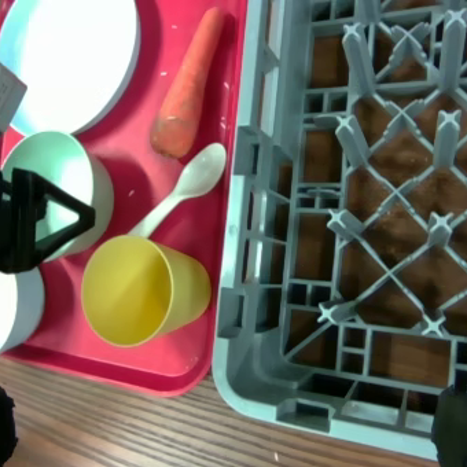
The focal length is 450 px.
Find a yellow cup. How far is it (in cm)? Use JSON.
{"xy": [146, 290], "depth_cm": 35.9}
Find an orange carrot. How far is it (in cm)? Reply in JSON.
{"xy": [176, 124], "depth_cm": 35.8}
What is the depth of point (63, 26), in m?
0.46
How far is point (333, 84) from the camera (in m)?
0.33
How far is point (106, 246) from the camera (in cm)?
31.9
